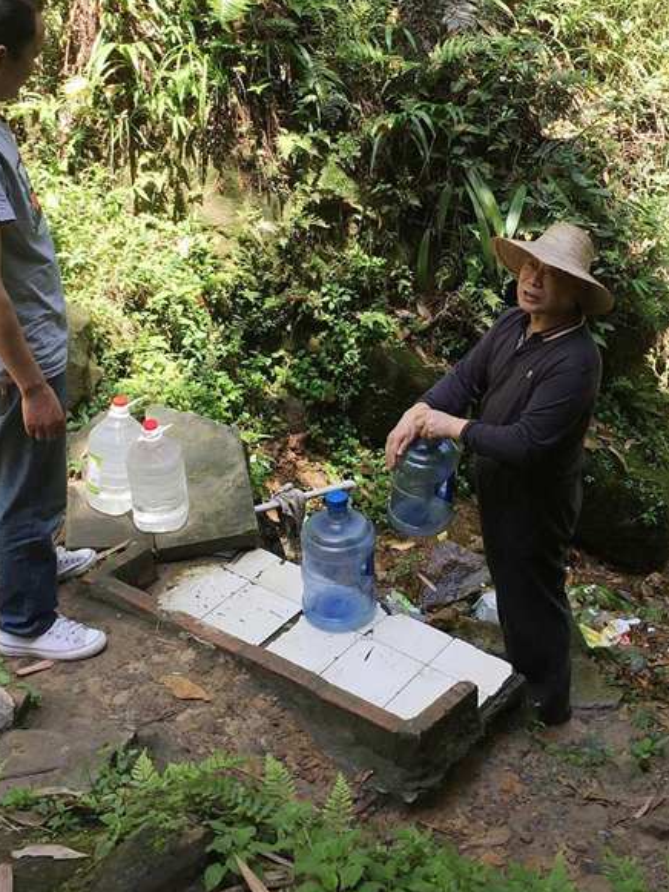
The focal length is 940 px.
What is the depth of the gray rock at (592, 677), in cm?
411.7
